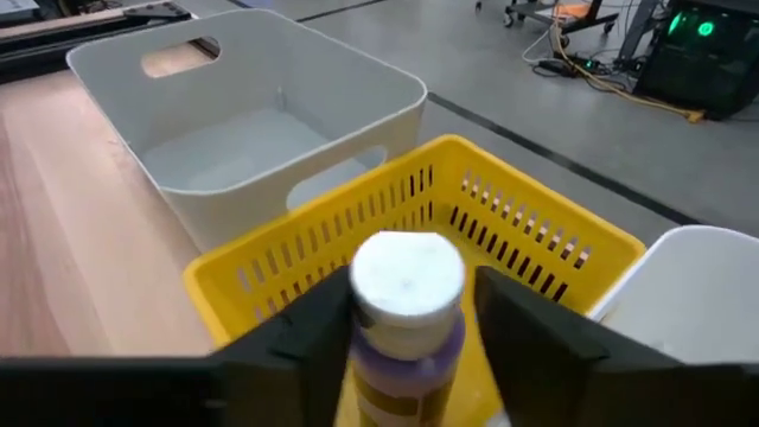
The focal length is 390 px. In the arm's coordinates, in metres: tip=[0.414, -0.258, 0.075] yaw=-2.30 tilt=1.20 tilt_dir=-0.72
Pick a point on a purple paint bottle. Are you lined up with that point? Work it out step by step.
Purple paint bottle: at (406, 311)
Going straight down, the gripper lands at: (416, 280)
Gap right in the image ≈ -0.004 m
Gap up in the image ≈ -0.022 m
Image right, in the arm's axes = (cos(yaw), sin(yaw)) = (cos(-2.30), sin(-2.30)) = (-0.666, -0.746)
Image up, in the arm's axes = (-sin(yaw), cos(yaw)) = (0.746, -0.666)
Move = gap right × image right + gap up × image up = -0.004 × (-0.666, -0.746) + (-0.022) × (0.746, -0.666) = (-0.014, 0.018) m
Target = tip + move = (0.414, -0.258) + (-0.014, 0.018) = (0.400, -0.240) m
Distance to move = √((-0.014)² + 0.018²) = 0.023 m
Lined up (within 0.02 m)? 0.023 ≥ 0.02, so no
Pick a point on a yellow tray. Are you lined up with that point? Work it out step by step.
Yellow tray: at (534, 254)
Going straight down, the gripper lands at: (416, 280)
Gap right in the image ≈ 0.067 m
Gap up in the image ≈ 0.062 m
Image right, in the arm's axes = (cos(yaw), sin(yaw)) = (cos(-2.30), sin(-2.30)) = (-0.666, -0.746)
Image up, in the arm's axes = (-sin(yaw), cos(yaw)) = (0.746, -0.666)
Move = gap right × image right + gap up × image up = 0.067 × (-0.666, -0.746) + 0.062 × (0.746, -0.666) = (0.002, -0.091) m
Target = tip + move = (0.414, -0.258) + (0.002, -0.091) = (0.416, -0.349) m
Distance to move = √(0.002² + (-0.091)²) = 0.091 m
Lined up (within 0.02 m)? 0.091 ≥ 0.02, so no
